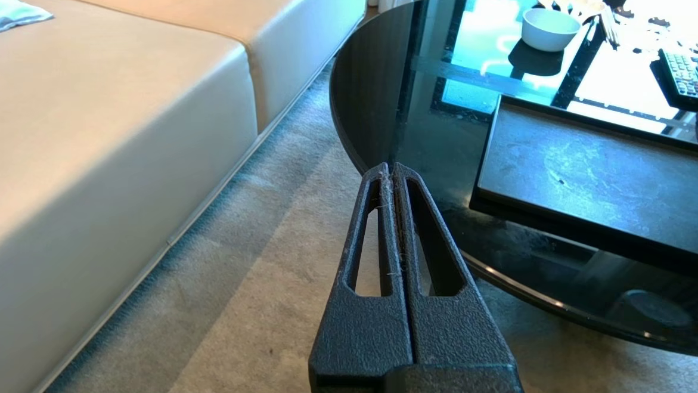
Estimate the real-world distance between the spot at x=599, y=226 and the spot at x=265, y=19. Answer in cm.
80.5 cm
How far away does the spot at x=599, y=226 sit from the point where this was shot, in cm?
47.1 cm
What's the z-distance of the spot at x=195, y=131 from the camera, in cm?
76.1 cm
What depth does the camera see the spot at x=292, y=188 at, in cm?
111.5 cm
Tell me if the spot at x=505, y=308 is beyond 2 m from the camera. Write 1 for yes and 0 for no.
0
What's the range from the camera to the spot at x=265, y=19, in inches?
36.0 in
